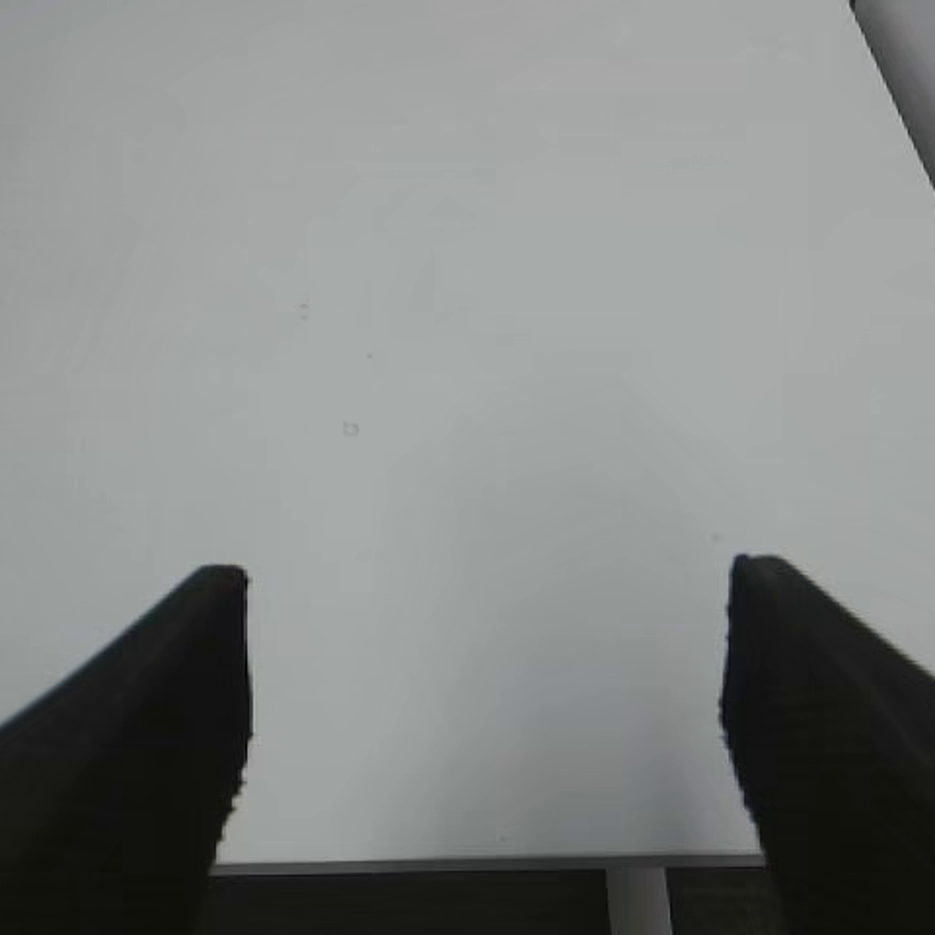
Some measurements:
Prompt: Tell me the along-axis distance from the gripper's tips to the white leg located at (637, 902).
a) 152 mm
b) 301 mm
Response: a)

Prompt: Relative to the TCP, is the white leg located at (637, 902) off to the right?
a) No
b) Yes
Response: b)

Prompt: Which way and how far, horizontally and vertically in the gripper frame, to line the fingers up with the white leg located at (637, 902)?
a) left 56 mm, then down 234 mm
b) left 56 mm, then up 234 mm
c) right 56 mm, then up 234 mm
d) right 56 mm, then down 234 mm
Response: d)

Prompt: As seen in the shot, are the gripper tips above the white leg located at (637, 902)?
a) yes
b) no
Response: a)

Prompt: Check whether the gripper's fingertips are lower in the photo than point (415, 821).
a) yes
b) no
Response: b)

